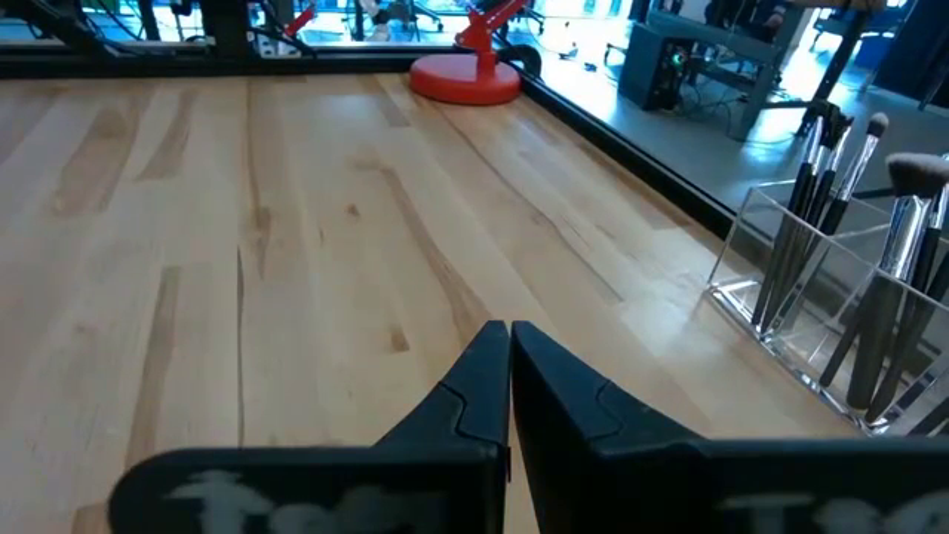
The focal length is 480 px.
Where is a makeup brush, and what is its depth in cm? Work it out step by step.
Location: (917, 169)
Edges: (878, 378), (920, 155)
Size in pixels = √((920 - 878)² + (378 - 155)²) = 227 px
Physical size ≈ 12.0 cm
Depth = focal length × physical size / size in pixels = 480 × 12.0 / 227 = 25.4 cm
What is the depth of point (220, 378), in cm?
23.8
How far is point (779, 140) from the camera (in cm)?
310.7
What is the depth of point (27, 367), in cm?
23.3
